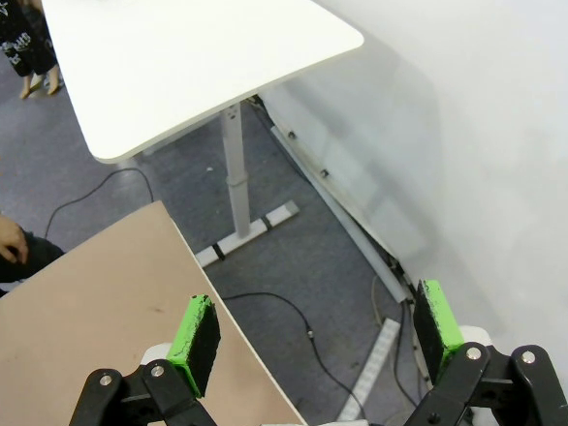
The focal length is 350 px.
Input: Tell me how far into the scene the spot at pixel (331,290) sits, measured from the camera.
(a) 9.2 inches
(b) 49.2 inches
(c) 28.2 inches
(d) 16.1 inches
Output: b
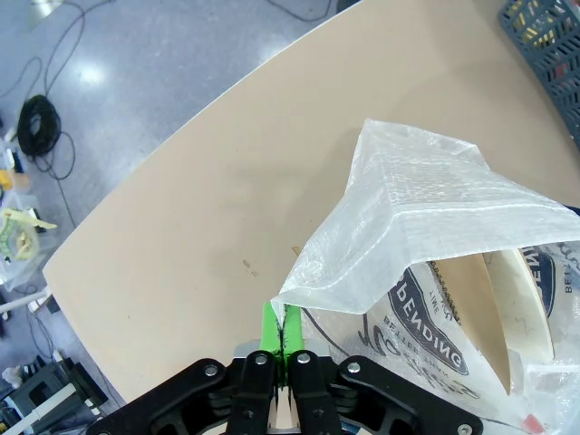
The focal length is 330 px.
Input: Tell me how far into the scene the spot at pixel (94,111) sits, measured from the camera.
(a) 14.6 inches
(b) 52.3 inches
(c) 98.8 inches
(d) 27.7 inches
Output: b
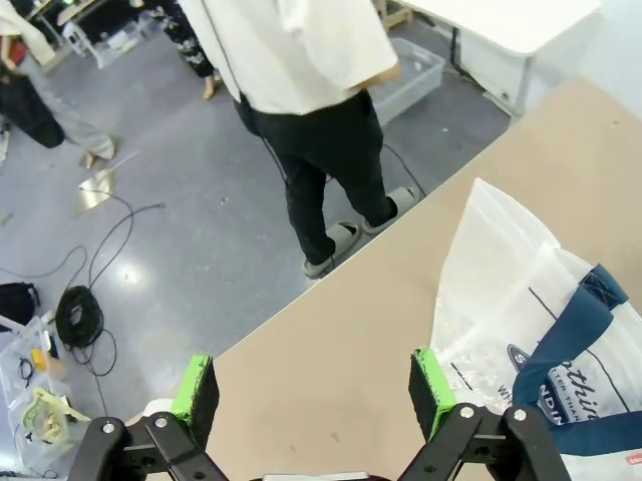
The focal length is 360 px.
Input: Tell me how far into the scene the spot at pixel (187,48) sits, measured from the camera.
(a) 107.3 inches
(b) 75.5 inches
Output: b
